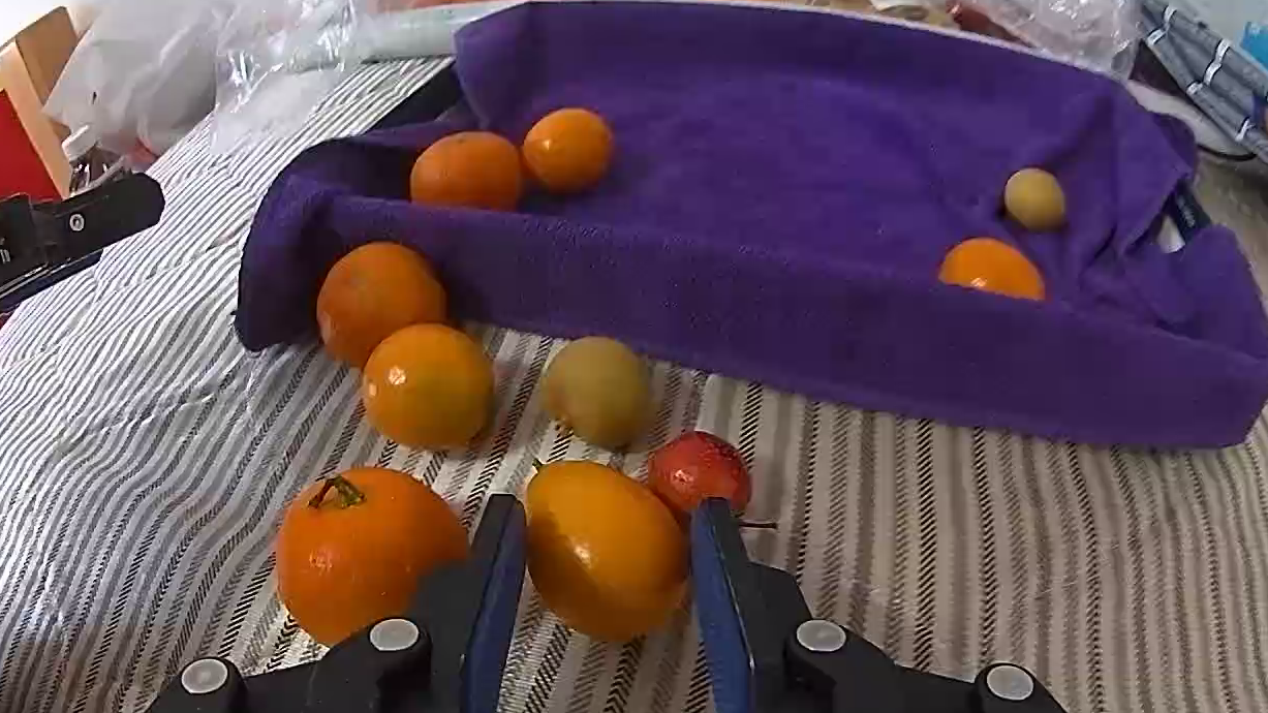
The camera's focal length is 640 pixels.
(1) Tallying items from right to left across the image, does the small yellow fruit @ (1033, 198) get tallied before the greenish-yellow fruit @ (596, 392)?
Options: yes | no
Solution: yes
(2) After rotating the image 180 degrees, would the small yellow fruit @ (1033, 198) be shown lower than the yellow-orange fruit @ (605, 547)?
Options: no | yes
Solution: yes
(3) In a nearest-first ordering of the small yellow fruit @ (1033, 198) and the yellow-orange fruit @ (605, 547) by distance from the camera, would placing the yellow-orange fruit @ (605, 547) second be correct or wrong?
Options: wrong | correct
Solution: wrong
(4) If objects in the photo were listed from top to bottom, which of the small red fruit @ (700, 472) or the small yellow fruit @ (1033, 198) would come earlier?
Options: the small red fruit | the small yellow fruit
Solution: the small yellow fruit
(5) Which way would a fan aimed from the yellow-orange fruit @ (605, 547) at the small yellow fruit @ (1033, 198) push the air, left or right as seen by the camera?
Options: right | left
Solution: right
